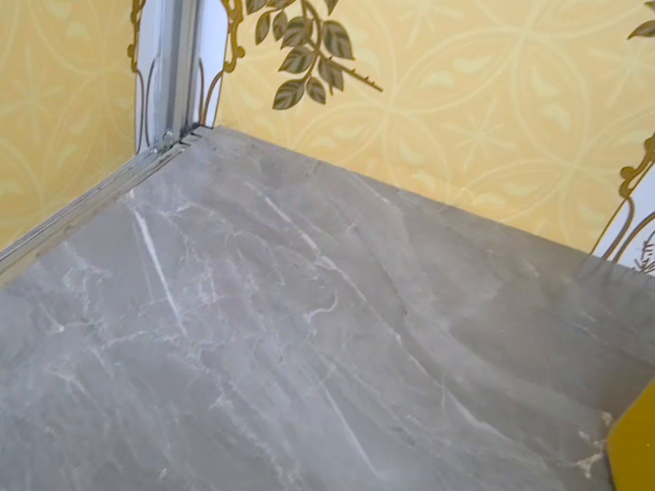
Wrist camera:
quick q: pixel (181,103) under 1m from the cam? yes
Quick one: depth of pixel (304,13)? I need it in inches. 18.6in
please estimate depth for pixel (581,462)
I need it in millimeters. 283mm
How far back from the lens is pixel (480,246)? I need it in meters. 0.453m
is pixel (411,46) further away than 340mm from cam yes
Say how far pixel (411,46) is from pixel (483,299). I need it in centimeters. 23.3cm
